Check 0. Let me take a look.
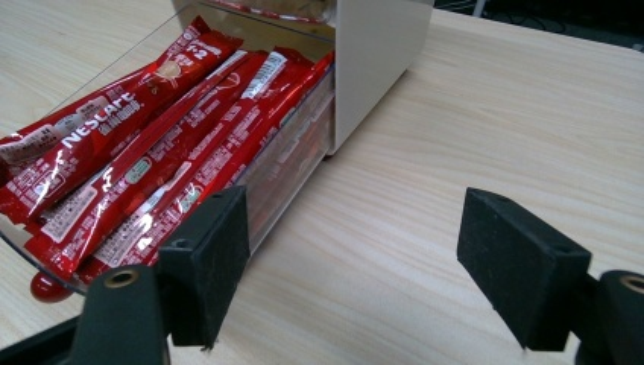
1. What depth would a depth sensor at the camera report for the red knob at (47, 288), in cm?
14.7
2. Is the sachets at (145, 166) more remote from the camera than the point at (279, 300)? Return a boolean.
False
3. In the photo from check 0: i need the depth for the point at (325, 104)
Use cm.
18.1
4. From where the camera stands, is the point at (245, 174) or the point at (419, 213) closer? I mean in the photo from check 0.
point at (245, 174)
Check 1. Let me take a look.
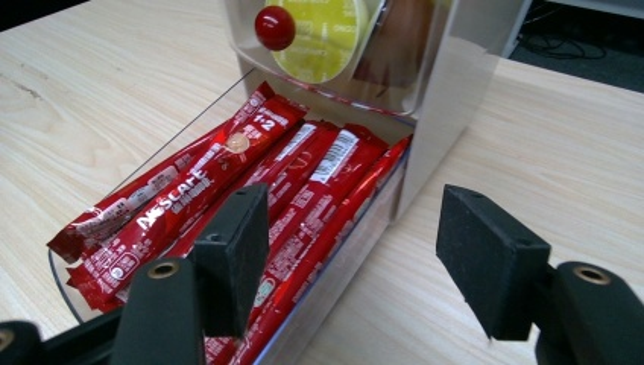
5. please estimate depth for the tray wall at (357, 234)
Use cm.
16.3
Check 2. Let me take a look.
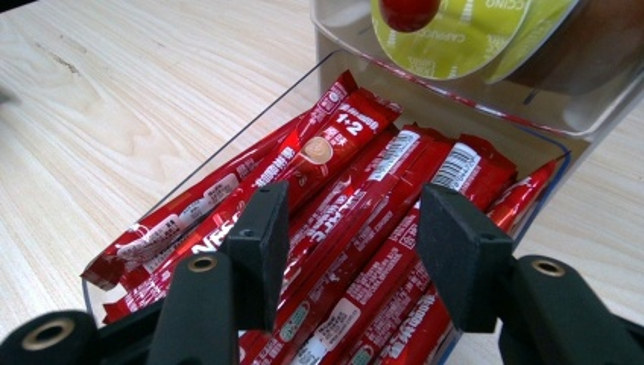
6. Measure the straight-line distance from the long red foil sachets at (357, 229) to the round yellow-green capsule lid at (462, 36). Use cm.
7.4
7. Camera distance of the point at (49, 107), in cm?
29.0
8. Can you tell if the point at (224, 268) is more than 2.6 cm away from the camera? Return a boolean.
True
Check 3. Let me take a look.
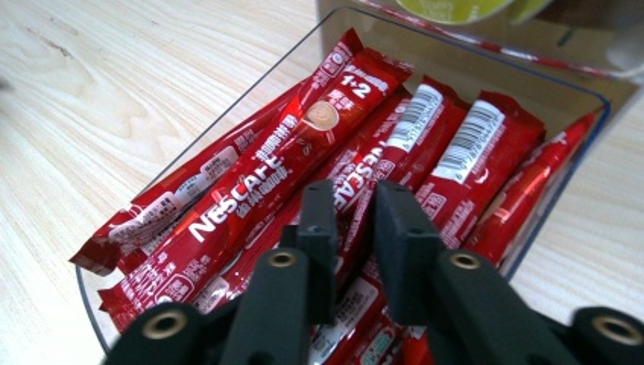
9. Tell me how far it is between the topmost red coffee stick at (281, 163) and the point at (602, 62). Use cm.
10.2
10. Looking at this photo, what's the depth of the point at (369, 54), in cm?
15.4
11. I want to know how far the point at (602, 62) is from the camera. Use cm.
9.5
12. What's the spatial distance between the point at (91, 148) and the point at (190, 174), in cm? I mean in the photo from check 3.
16.1
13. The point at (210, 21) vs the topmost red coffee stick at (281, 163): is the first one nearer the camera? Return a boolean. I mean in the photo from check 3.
False
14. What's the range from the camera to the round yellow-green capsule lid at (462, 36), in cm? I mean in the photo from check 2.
11.0
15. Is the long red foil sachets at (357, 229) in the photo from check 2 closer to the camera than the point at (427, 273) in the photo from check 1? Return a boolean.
True
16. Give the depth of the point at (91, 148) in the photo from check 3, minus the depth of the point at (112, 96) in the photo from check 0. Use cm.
5.1
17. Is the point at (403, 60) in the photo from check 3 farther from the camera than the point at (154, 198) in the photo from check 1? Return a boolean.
False
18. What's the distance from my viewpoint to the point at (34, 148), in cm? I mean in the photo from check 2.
25.9
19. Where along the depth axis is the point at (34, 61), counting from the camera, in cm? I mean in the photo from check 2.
33.8
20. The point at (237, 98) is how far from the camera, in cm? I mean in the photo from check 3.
25.4
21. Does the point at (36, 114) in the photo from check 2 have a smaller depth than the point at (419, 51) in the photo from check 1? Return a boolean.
False
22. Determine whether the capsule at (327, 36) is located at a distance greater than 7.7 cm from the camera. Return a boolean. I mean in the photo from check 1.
True
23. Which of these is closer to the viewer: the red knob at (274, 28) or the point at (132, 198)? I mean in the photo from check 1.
red knob at (274, 28)
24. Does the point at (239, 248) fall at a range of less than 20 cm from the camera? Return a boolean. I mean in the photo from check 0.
True
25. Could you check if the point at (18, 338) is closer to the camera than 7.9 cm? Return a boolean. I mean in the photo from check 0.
False
